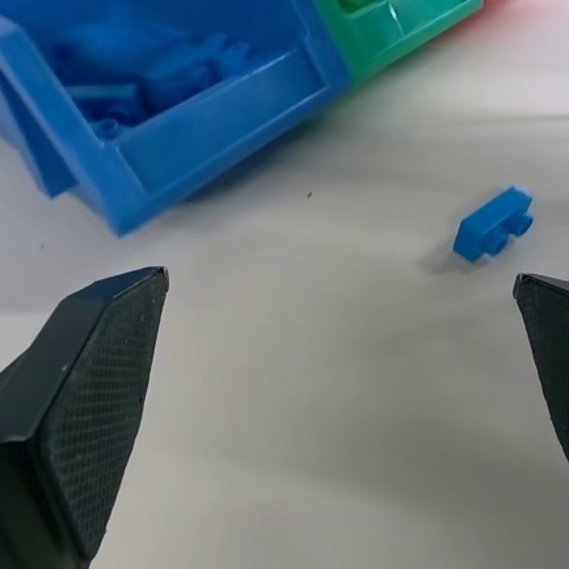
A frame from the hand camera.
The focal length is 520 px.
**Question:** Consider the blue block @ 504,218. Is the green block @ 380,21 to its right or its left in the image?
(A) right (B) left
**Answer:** B

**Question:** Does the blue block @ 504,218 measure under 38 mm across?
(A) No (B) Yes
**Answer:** B

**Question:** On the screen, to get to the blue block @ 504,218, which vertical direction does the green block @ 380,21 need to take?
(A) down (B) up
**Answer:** A

